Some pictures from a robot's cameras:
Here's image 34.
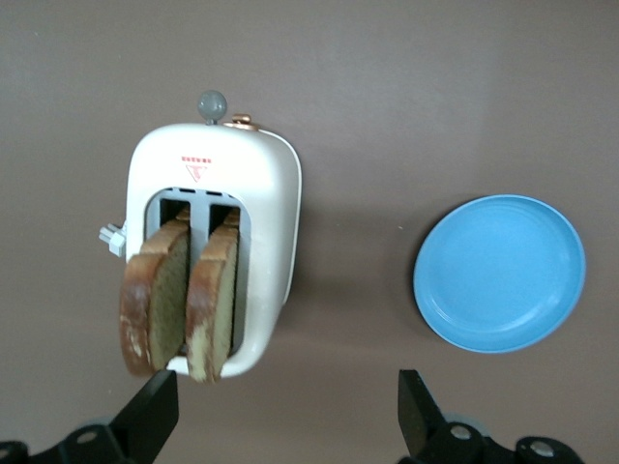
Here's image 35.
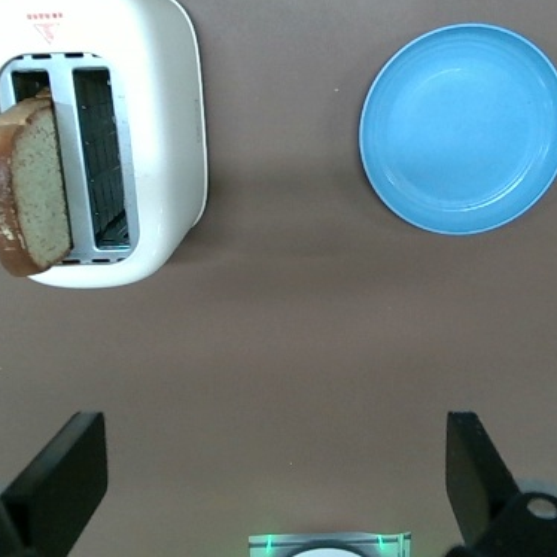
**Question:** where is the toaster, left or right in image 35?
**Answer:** Left

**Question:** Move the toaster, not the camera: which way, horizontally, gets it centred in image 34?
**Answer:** Right

